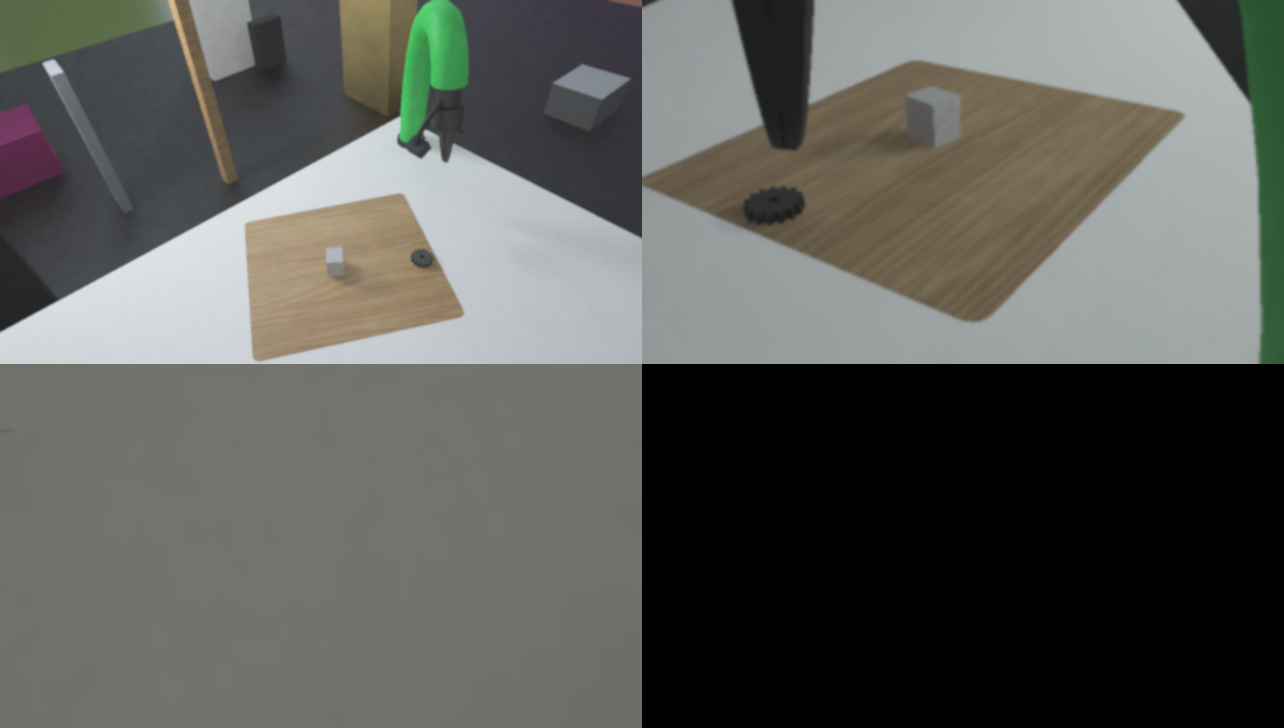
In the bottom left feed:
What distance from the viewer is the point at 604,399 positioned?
0.24 metres

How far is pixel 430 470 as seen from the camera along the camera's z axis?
244 millimetres

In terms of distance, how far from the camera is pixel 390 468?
24.2 cm

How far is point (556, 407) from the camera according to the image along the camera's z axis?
23.8cm

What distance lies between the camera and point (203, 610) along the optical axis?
0.26 metres

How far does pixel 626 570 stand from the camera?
0.26 meters

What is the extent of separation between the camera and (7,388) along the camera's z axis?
0.731 ft

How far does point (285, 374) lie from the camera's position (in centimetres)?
22.7
